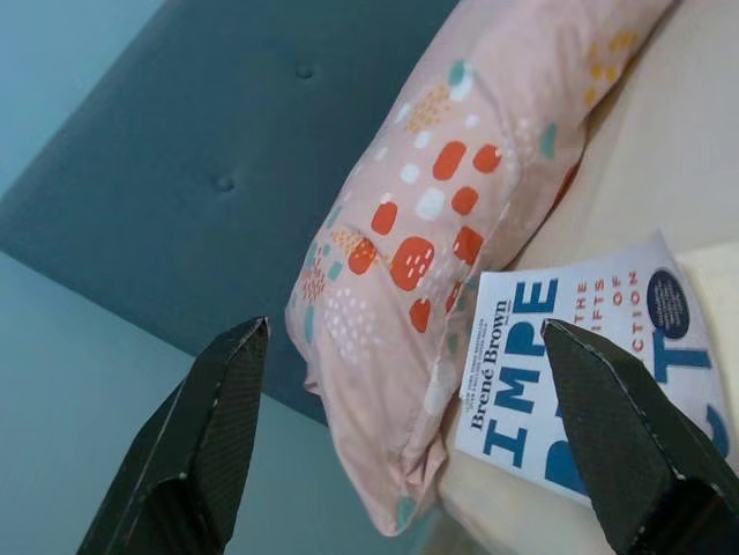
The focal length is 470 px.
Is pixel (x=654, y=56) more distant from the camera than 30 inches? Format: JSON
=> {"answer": false}
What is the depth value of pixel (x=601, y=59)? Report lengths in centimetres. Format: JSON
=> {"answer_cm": 42.5}
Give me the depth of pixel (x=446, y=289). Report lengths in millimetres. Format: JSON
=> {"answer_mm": 405}
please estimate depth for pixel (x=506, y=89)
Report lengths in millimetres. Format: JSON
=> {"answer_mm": 413}
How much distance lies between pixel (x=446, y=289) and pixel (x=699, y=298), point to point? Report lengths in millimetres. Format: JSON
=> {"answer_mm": 190}
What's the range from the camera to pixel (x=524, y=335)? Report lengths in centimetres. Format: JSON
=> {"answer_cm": 33.7}
